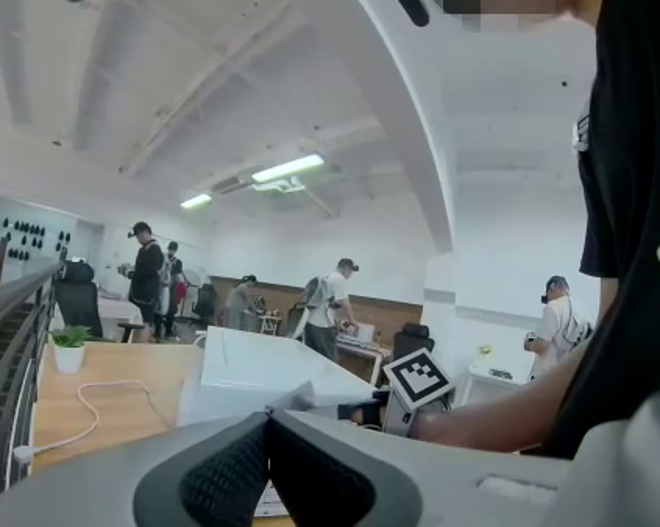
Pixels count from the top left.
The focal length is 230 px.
Query: Estimate, in the real 3D scene, the distance from point (461, 170) to point (244, 88). In cm, please. Number only.
Result: 305
Query: Who's farther from the camera here, point (308, 117) or point (340, 387)?
Result: point (308, 117)
Query: does the camera sit more than 100 centimeters from point (208, 109)
Result: yes
Query: i need the depth for point (461, 170)
In cm, please. Number only.
Result: 330
Query: Is the separation between point (170, 378) and the camera under 40 centimeters?
Result: no
Query: distance camera point (244, 88)
In cm, please. Number only.
Result: 234
Query: How far off is point (117, 334) from point (308, 117), in cm? Number only.
Result: 325
Query: Taking depth into account, what's the distance between point (340, 387) and point (208, 109), in cm? Number only.
Result: 362
